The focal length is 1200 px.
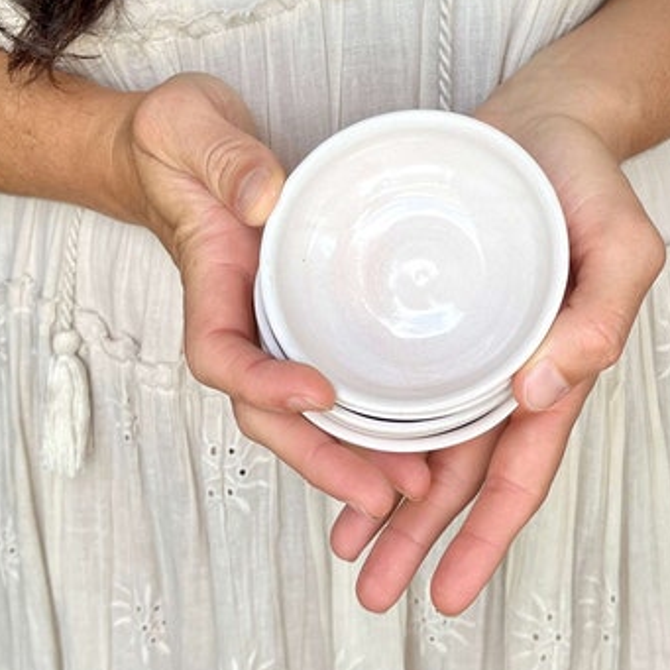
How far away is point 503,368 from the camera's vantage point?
19.5 inches

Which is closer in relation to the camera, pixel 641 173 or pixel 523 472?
pixel 523 472

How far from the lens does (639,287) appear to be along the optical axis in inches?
20.1

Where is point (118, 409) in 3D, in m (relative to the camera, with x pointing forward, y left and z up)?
(0.69, 0.12, -0.04)

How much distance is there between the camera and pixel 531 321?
507mm

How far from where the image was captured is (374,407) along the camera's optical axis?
50cm

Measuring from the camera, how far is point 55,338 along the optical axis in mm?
685

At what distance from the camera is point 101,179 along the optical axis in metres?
0.61

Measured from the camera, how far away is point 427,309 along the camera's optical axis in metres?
0.53

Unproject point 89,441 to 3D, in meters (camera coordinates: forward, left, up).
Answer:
(0.71, 0.14, -0.06)

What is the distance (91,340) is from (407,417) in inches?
10.0

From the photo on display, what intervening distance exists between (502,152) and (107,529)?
0.36m

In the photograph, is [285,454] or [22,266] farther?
[22,266]

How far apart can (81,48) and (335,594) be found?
0.33m

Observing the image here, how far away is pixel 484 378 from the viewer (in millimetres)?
505

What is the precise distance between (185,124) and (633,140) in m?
0.24

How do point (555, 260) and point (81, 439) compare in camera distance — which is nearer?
point (555, 260)

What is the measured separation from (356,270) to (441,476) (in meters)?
0.11

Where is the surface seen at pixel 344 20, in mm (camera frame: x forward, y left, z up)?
(624, -5, 163)

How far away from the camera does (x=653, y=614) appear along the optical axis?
73 cm

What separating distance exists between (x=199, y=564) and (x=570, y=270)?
0.30m
